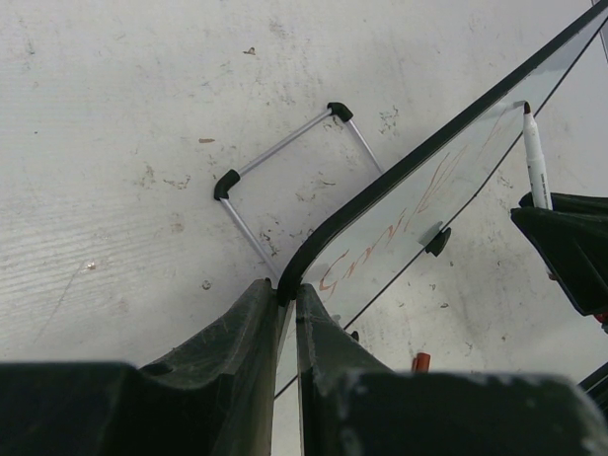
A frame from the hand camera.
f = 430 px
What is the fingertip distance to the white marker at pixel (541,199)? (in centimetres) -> approximately 21.2 cm
